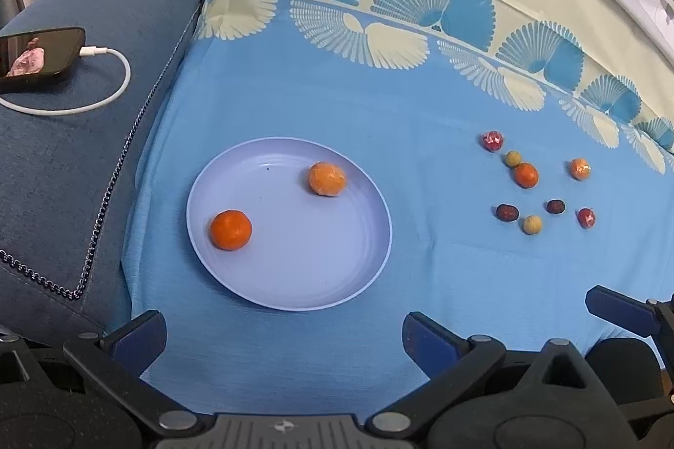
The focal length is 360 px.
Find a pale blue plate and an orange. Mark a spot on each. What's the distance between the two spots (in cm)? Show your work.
Pale blue plate: at (315, 251), depth ≈ 34.9 cm
Orange: at (230, 227), depth ≈ 31.9 cm
Gap in the image plane ≈ 8.0 cm
Depth gap = 34.9 − 31.9 = 3.0 cm
Distance = √(gap in the image plane² + depth gap²) = √(8.0² + 3.0²) = 8.5 cm
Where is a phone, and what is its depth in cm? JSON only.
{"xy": [35, 60], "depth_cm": 21.1}
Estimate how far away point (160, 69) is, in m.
0.408
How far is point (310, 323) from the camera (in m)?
0.312
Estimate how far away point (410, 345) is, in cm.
12.8
